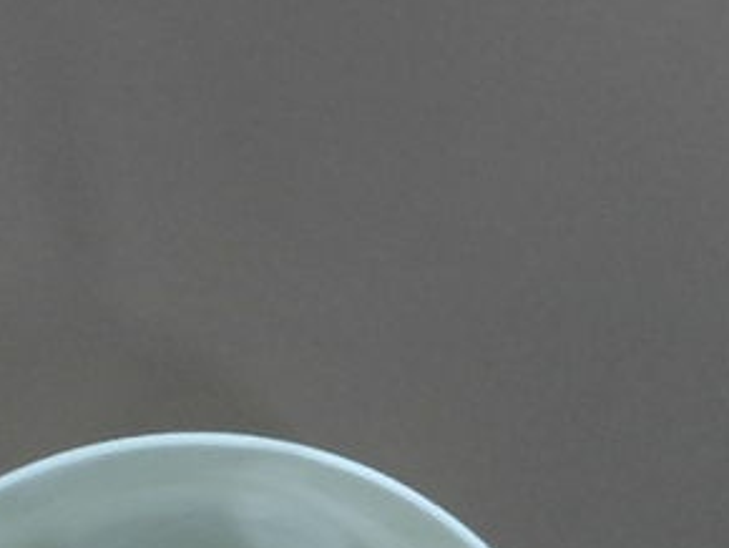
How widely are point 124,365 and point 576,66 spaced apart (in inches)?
3.90

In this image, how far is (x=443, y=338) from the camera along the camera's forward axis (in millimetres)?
212

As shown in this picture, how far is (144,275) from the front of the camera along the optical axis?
20.6 centimetres

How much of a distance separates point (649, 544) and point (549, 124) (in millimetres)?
80

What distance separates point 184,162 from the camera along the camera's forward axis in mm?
209

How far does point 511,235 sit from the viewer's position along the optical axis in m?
0.215

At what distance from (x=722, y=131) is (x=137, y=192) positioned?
109 millimetres

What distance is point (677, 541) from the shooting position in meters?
0.215

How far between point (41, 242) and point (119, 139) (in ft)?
0.075

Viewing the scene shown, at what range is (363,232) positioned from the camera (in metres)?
0.212

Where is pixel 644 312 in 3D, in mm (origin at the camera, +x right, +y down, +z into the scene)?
(52, 7, 218)

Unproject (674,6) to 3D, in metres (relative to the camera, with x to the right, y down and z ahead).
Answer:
(0.058, -0.050, 0.223)

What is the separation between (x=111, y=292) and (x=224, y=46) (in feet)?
0.159

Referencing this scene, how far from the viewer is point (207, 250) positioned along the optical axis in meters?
0.208

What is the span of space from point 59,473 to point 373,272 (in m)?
0.072

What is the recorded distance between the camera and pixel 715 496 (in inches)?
8.54

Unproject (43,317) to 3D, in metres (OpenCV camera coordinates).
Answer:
(-0.056, 0.008, 0.204)

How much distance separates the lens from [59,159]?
206mm
